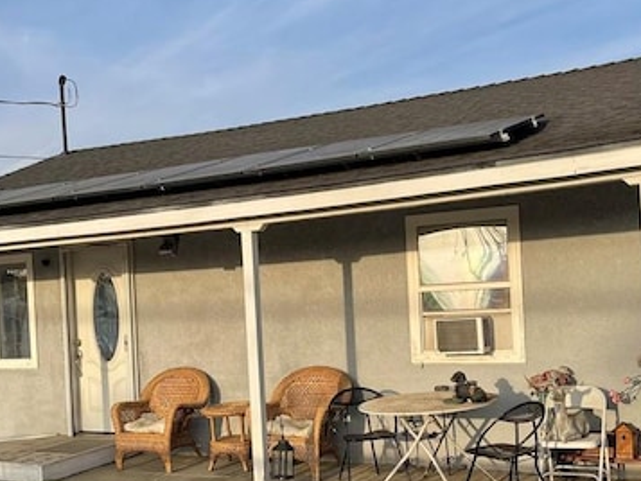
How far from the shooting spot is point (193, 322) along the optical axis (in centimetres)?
875

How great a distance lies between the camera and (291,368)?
26.6 ft

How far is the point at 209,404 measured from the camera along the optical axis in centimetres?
849

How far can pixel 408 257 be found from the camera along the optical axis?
753 cm

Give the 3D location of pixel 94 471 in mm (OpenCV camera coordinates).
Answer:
(-2222, 2265, 7936)

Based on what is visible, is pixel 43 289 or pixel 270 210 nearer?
pixel 270 210

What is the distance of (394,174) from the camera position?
5.73 meters

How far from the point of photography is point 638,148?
4942 mm

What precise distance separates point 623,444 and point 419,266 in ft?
7.60

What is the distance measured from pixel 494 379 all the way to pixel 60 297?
17.1 feet

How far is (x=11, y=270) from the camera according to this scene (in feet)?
32.6

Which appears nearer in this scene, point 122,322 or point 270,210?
point 270,210

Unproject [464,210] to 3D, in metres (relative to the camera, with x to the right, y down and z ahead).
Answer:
(1.26, -0.25, 7.29)

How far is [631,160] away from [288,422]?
3.76 m

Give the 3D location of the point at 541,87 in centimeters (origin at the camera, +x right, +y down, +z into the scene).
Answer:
(234, -162, 896)

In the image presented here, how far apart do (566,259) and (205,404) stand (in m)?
3.88

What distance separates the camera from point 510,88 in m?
9.37

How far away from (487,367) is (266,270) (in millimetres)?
2414

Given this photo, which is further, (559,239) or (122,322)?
(122,322)

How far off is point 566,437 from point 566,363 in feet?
2.99

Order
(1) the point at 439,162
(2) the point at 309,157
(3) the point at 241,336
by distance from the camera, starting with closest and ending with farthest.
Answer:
(1) the point at 439,162 < (2) the point at 309,157 < (3) the point at 241,336

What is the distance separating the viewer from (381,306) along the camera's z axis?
7684 millimetres

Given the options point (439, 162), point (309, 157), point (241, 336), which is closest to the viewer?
point (439, 162)
